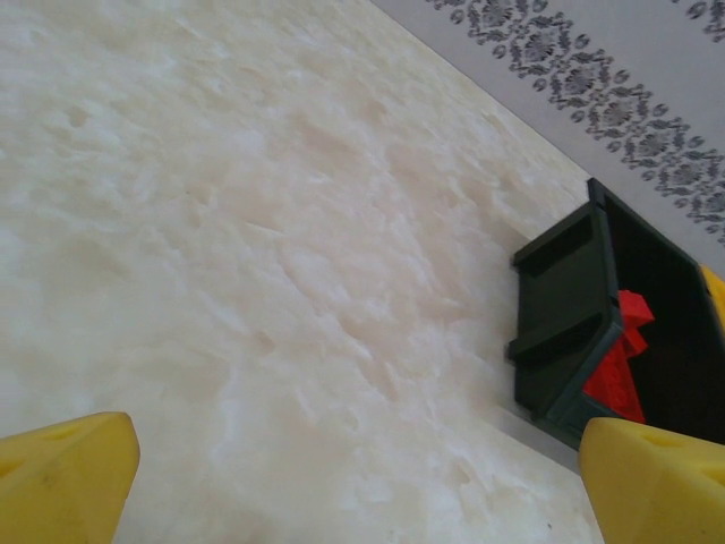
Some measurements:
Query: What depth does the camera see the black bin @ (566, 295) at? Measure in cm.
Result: 27.9 cm
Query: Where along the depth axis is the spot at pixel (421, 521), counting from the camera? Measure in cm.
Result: 20.4 cm
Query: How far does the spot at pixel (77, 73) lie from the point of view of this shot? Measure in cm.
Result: 23.5 cm
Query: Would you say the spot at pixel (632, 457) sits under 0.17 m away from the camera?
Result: yes
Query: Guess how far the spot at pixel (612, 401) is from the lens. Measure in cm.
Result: 28.5 cm
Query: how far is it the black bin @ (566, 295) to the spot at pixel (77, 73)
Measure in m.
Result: 0.309 m
